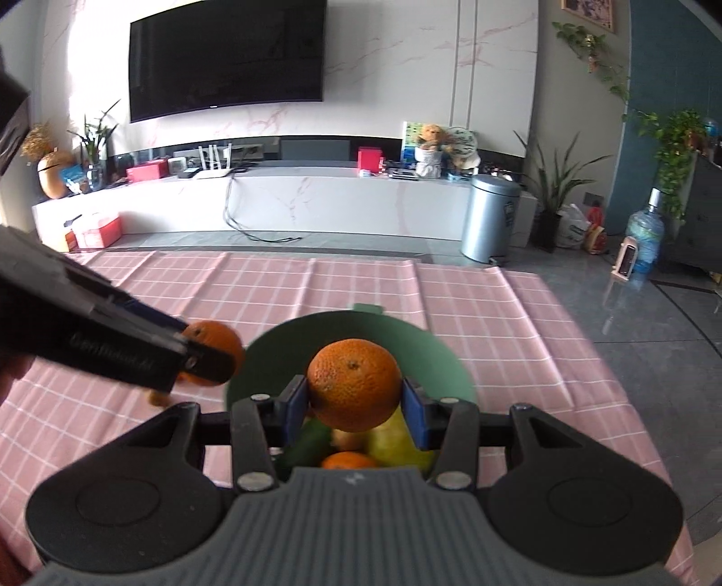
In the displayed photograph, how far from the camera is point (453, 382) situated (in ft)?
0.909

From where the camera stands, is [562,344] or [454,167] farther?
[454,167]

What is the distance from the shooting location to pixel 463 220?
1697 mm

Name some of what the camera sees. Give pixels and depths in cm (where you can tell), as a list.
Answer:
- small brown fruit [158,398]
- colander [433,356]: 30.1 cm
- green cucumber [309,444]: 23.9 cm

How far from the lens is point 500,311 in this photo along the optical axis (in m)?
0.486

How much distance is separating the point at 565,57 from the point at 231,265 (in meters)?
2.196

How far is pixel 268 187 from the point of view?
63.64 inches

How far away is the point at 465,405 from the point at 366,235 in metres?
1.703

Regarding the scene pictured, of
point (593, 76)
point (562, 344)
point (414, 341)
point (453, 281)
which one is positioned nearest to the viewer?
point (414, 341)

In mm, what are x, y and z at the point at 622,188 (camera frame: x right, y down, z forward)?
(1891, -817, 1730)

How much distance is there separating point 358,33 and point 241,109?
0.768m

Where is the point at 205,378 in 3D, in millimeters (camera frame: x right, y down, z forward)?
(-71, 35, 145)

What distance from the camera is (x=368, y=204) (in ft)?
5.473

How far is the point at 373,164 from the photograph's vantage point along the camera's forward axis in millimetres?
1676

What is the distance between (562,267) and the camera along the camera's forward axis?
1592mm

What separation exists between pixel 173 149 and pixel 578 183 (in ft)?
7.827

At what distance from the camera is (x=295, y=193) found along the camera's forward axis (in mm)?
1638

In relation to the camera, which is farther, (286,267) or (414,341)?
(286,267)
